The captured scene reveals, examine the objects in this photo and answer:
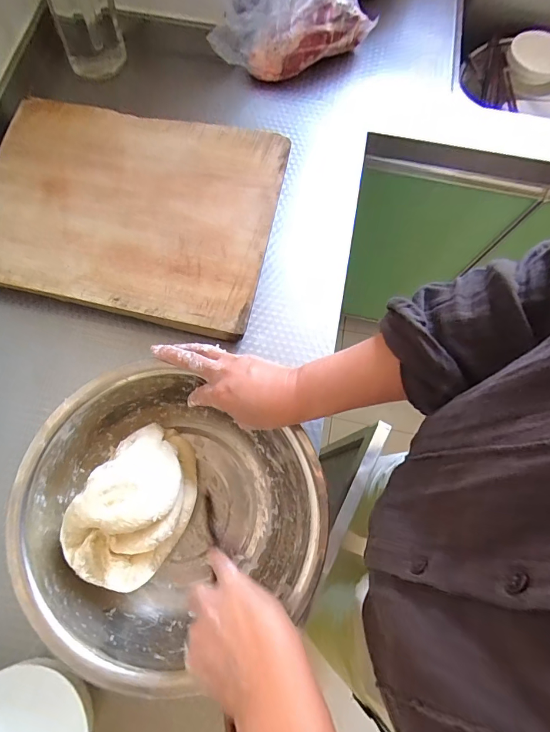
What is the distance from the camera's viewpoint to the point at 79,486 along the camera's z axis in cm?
40.9

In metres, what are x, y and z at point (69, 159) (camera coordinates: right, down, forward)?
(-0.284, -0.278, 0.511)

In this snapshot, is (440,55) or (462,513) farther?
(440,55)

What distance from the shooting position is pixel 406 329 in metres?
0.309

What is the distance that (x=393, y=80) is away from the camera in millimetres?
832

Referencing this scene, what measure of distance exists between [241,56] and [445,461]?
0.667 metres

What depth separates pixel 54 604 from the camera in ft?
1.070

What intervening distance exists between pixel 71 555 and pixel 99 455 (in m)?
0.111

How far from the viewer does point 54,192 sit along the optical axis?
1.642ft

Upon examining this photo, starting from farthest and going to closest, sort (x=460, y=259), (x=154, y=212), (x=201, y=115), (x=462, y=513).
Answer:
(x=460, y=259) > (x=201, y=115) > (x=154, y=212) > (x=462, y=513)

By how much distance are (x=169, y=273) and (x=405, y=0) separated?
774 millimetres

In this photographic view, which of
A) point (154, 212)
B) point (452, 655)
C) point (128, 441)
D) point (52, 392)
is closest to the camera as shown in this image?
point (452, 655)

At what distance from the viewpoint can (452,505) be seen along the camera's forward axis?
9.62 inches

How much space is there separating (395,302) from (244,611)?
25.8 centimetres

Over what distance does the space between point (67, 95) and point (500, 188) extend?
77.1 centimetres

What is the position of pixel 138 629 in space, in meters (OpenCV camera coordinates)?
(-0.136, 0.260, 0.365)

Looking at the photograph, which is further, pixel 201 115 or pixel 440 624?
pixel 201 115

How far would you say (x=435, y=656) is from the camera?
0.670 feet

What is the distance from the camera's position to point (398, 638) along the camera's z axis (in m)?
0.231

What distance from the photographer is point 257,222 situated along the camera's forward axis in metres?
0.517

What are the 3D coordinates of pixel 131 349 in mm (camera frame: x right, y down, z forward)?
(-189, -19, 490)

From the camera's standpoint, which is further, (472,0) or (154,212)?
(472,0)

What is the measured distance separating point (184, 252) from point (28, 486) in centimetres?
32.5
